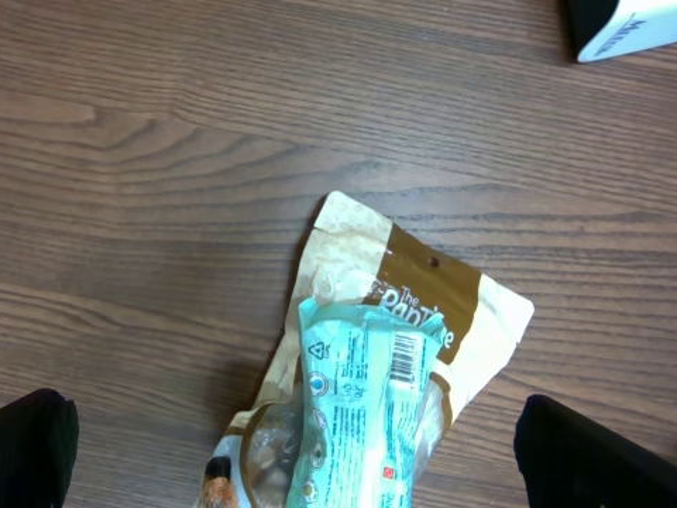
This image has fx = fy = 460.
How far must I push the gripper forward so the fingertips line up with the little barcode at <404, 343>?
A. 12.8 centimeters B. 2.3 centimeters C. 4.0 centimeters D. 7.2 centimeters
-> A.
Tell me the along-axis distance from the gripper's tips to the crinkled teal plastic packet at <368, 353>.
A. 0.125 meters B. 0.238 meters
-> A.
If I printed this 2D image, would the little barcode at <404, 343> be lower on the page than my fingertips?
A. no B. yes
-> A.
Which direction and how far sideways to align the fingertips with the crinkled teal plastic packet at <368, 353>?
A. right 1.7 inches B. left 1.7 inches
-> A.
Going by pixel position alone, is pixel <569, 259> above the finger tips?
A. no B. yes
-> B.
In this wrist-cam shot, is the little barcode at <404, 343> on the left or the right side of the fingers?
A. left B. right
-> B.
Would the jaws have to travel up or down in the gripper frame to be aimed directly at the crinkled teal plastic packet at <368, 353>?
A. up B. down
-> B.
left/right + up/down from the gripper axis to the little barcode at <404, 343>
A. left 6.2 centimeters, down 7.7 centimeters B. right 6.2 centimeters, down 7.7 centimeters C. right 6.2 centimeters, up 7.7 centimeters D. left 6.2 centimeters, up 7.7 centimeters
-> B.
